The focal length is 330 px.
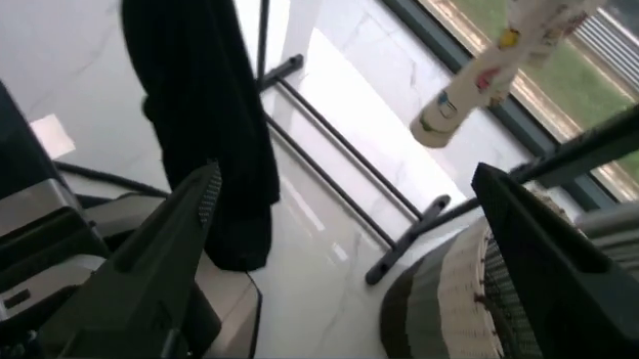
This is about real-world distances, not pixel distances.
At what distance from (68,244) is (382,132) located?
875 millimetres

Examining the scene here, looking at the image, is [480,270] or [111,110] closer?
[480,270]

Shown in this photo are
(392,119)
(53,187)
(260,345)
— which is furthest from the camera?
(392,119)

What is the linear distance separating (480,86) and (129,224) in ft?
2.125

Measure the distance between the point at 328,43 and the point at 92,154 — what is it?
0.827 metres

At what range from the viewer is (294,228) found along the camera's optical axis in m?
0.920

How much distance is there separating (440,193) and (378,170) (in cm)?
21.6

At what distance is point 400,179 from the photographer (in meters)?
1.036

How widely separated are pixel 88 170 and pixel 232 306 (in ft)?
1.747

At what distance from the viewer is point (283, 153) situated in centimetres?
100.1

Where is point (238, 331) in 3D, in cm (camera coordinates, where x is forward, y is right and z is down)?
(60.6, -15.0, 28.0)

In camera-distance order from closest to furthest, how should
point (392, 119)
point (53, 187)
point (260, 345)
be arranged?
point (53, 187) → point (260, 345) → point (392, 119)

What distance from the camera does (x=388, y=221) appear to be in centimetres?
99.0

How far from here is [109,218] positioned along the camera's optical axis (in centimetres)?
63.6

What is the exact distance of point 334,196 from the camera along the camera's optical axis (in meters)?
0.988

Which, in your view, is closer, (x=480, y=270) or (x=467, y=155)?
(x=480, y=270)

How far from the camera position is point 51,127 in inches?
33.32

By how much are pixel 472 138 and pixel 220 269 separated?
3.055ft

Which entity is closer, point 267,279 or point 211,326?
point 211,326

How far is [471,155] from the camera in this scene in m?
1.118

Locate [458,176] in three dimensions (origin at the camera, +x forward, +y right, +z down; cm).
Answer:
(108.0, 45.4, -1.1)

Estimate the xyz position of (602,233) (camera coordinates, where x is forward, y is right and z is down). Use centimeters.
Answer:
(102.2, 88.7, 17.1)

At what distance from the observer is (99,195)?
81.2 centimetres
